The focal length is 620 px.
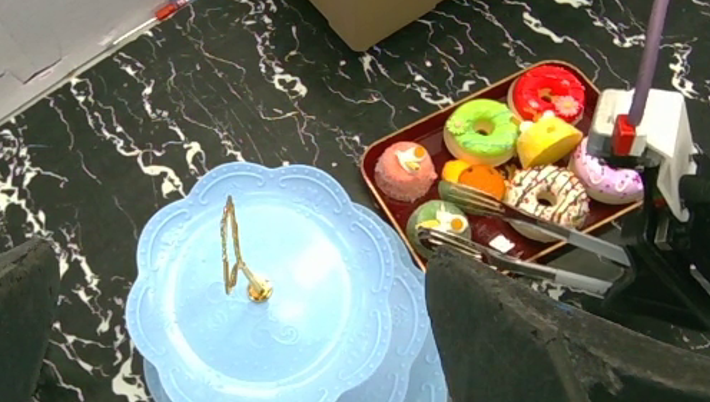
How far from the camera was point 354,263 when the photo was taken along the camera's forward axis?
0.363 m

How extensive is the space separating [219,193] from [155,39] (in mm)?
412

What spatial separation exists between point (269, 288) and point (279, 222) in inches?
1.56

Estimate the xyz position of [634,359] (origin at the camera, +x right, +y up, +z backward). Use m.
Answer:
(0.034, -0.020, -0.085)

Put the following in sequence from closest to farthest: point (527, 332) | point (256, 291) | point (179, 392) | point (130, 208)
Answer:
1. point (527, 332)
2. point (179, 392)
3. point (256, 291)
4. point (130, 208)

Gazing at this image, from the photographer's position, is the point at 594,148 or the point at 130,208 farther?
the point at 130,208

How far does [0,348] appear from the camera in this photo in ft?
0.352

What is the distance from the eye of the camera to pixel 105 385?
21.08 inches

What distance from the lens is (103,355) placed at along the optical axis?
1.795 feet

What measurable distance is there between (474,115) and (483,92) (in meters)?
0.046

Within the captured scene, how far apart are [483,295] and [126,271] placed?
52.6 cm

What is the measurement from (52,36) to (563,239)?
0.571m

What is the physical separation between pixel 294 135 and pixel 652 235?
345 mm

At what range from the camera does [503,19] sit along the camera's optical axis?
2.296 feet

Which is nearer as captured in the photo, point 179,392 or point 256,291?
point 179,392

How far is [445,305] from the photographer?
13.9 centimetres

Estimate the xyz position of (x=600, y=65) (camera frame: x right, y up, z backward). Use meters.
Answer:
(0.245, 0.139, -0.672)

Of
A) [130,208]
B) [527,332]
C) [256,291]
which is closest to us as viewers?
[527,332]

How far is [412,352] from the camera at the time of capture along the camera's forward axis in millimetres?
427

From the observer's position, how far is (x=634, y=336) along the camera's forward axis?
0.324 feet

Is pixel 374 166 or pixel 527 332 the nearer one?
pixel 527 332

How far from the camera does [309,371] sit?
1.121 feet

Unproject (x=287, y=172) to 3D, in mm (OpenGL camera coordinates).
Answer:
(-42, 17, -371)
